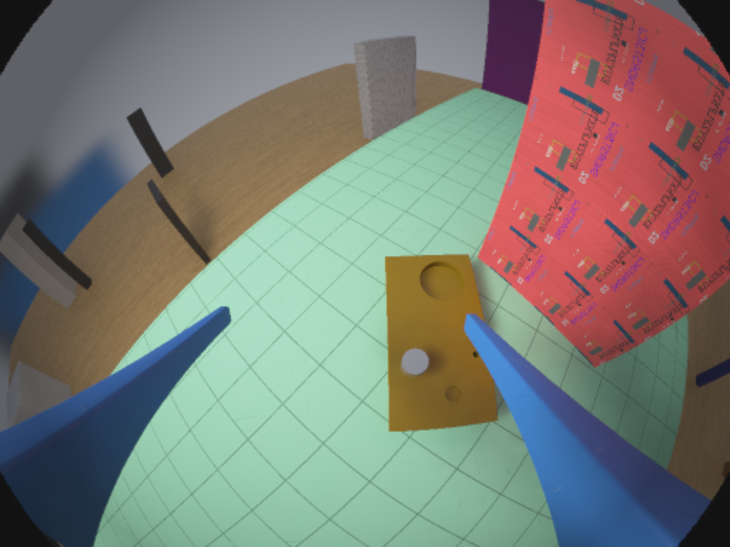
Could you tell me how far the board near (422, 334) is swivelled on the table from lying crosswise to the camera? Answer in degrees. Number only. 89
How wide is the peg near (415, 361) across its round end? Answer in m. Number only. 0.016
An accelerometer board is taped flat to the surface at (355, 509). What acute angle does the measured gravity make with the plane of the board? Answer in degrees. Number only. 90
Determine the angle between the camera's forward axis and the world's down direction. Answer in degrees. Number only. 34
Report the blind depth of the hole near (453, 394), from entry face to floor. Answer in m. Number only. 0.003
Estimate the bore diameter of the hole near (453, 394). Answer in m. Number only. 0.010
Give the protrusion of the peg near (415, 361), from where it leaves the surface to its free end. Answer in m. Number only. 0.012
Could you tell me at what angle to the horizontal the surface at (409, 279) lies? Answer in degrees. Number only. 0
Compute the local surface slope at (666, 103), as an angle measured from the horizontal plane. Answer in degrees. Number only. 90
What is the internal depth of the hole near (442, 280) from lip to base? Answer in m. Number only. 0.006
